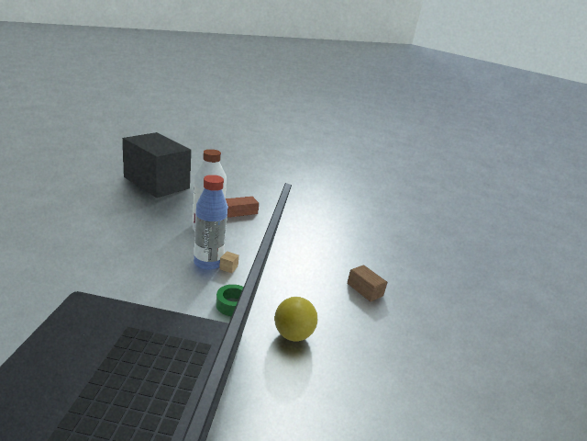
Q1. Of the bottle located at (210,224) and the box located at (156,163), which one is farther from the camera?
A1. box

Q2. Which has more distance from the camera: the point at (158,127) or the block located at (367,283)?
A2. point at (158,127)

Q3. Depth of the point at (204,202) from the viewer? Give it in cm. No need to be exact. Just the number.
A3. 67

Q4. Estimate how far from the lens the point at (212,227) is. Give it in cm. No need to be exact. Just the number.
A4. 68

Q5. Which lies at a shorter distance from the camera: the point at (248,116) or the point at (401,245)?
A5. point at (401,245)

